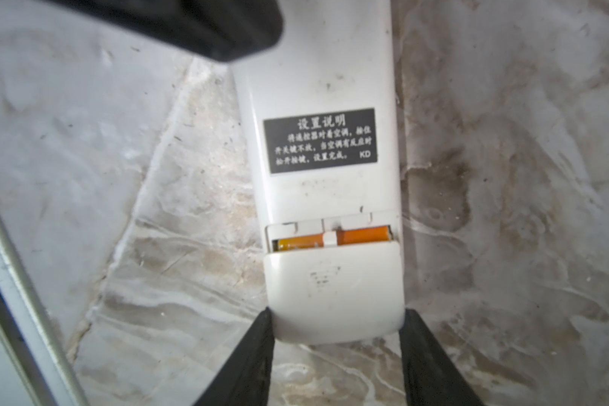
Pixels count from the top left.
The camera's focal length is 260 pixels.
What would it take, sideways and vertically, for the arm to point at the battery cover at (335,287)?
0.0 cm to the right, 1.7 cm up
